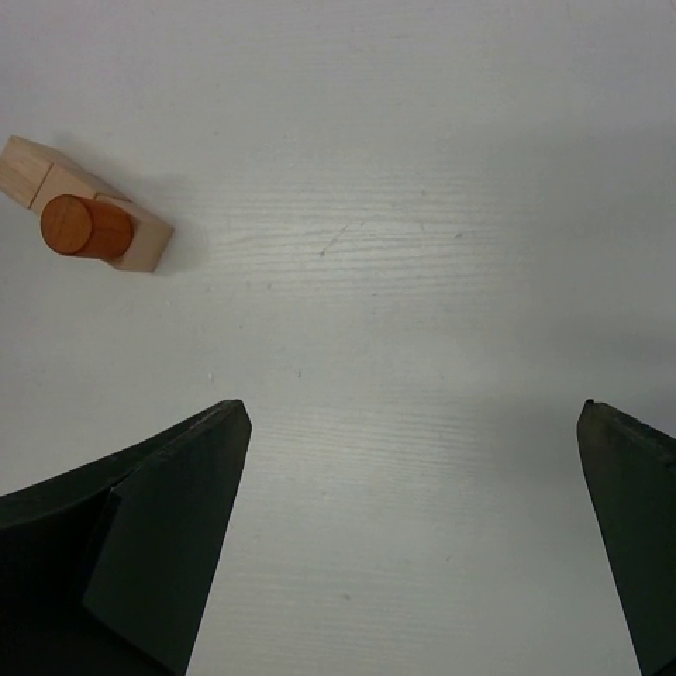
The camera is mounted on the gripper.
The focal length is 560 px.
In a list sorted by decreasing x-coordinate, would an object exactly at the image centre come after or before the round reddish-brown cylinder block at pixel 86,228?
Before.
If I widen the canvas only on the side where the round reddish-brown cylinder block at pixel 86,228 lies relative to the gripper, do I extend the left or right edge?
Left.
